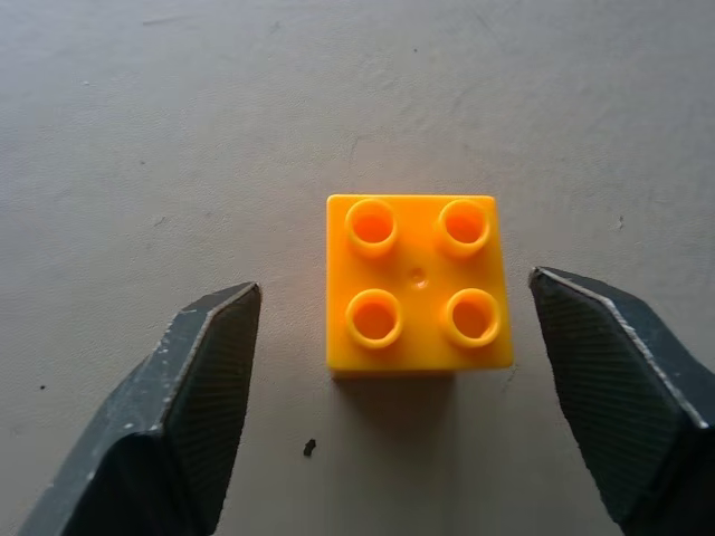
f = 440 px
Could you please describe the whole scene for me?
A toy building brick with four hollow round studs sits on a plain, flat surface. Two gripper fingers with ridged inner faces reach in from the lower left and lower right, one on each side of the brick. A few small dark specks are scattered on the surface.

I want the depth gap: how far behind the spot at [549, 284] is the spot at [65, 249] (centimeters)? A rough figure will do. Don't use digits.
Three centimetres.

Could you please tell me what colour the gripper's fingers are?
Black or dark grey

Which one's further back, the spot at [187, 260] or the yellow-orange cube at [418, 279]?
The spot at [187, 260].

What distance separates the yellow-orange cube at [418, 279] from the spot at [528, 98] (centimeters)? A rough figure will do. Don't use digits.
Nine centimetres.

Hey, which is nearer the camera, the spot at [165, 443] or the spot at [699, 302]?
The spot at [165, 443].

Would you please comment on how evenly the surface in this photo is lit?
The lighting is soft and slightly uneven, with the surface looking brighter in some areas and dimmer in others.

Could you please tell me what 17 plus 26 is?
It is 43

